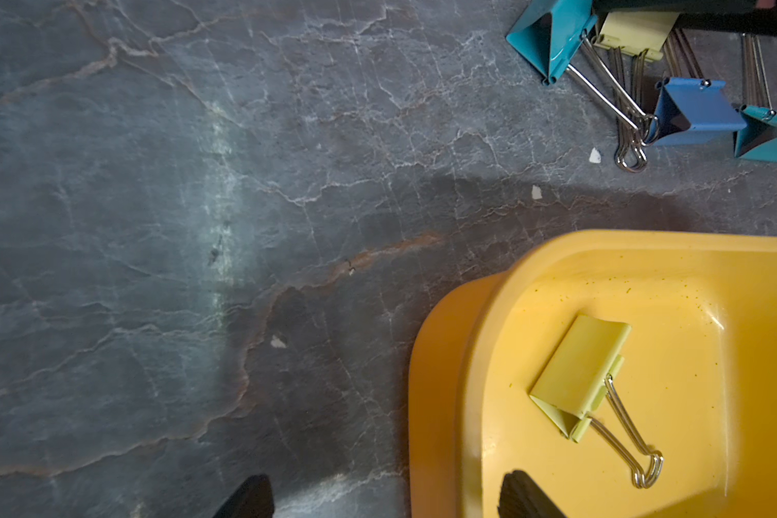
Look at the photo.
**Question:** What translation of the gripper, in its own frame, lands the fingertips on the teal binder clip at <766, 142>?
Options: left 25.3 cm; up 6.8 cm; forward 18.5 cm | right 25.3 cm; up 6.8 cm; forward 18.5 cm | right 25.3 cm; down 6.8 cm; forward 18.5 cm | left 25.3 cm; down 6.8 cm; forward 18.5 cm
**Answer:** right 25.3 cm; up 6.8 cm; forward 18.5 cm

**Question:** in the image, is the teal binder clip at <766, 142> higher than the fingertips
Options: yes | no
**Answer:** yes

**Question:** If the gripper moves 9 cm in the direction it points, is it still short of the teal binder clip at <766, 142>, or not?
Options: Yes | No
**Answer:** Yes

